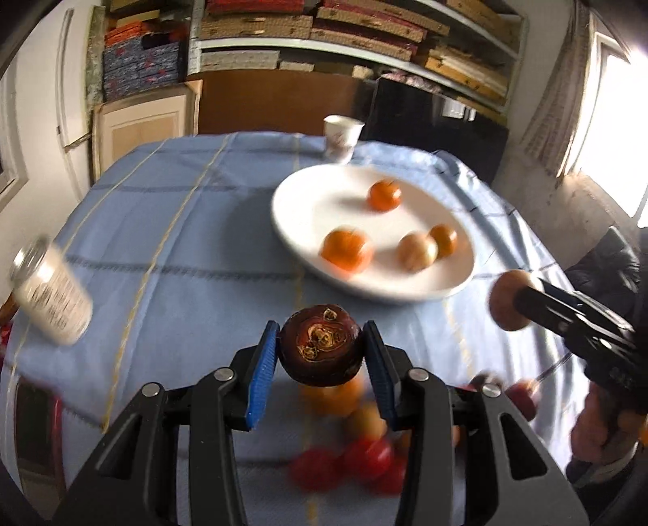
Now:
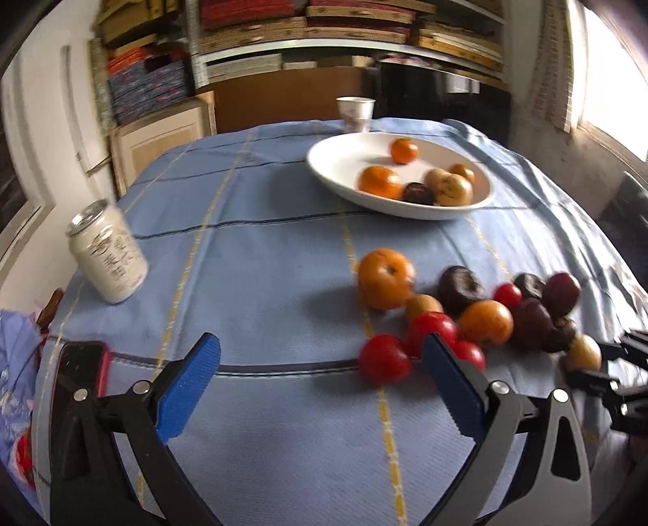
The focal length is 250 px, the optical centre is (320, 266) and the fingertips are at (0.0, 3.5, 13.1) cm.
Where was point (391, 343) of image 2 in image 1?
[326, 459]
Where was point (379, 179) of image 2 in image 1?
[346, 251]
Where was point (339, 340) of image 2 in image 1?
[277, 437]
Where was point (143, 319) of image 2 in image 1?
[89, 372]
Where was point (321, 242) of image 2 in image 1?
[270, 313]
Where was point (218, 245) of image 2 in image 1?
[162, 298]
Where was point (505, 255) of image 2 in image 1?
[471, 342]
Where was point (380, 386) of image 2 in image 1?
[312, 492]
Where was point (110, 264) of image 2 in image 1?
[51, 318]
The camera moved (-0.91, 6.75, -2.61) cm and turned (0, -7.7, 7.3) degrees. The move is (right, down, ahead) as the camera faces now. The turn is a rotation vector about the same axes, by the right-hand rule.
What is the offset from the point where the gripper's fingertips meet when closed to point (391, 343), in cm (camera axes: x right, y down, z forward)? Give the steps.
Same point in image 1: (326, 459)
Lens distortion: too large to triangulate
Depth by eye ≈ 13.5 cm
Right of the camera ≈ 4.1 cm
Down from the camera ≈ 4.4 cm
Offset = (right, down, depth) - fingertips = (4.1, 4.4, 13.5) - (0.0, 3.5, 13.1) = (4.1, 0.9, 0.4) cm
If I closed now, would that point be between the fingertips? maybe
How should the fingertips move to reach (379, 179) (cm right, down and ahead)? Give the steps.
Same point in image 1: (346, 251)
Lens distortion: too large to triangulate
Depth by eye ≈ 23.4 cm
Right of the camera ≈ 5.9 cm
Down from the camera ≈ -8.7 cm
Offset = (right, down, depth) - fingertips = (5.9, -8.7, 23.4) - (0.0, 3.5, 13.1) = (5.9, -12.2, 10.3) cm
If I closed now, would that point be between the fingertips? no
